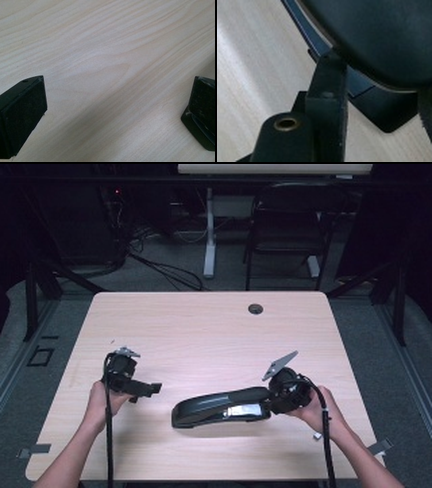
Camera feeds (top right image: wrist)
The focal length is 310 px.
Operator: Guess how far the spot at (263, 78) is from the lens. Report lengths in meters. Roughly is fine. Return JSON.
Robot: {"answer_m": 0.18}
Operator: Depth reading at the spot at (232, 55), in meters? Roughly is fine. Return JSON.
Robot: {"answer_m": 0.18}
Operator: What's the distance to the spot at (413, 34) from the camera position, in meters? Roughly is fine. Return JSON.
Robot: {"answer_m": 0.09}
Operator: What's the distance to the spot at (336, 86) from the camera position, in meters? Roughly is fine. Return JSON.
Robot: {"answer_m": 0.08}
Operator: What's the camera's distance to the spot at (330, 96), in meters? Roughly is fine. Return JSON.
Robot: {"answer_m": 0.08}
